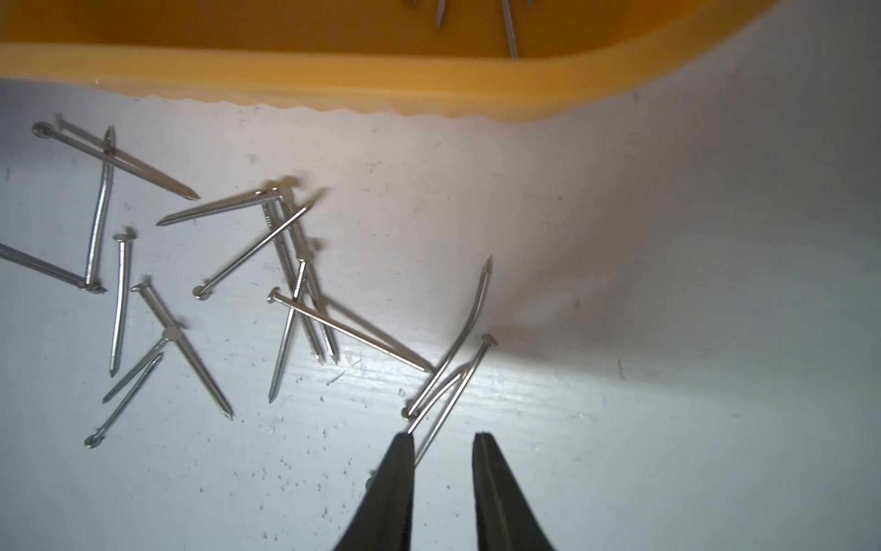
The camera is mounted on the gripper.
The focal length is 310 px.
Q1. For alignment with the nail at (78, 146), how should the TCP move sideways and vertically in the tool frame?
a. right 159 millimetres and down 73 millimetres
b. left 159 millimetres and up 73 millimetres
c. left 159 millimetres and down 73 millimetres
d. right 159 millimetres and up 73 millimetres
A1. b

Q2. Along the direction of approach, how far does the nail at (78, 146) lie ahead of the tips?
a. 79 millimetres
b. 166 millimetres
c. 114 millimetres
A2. a

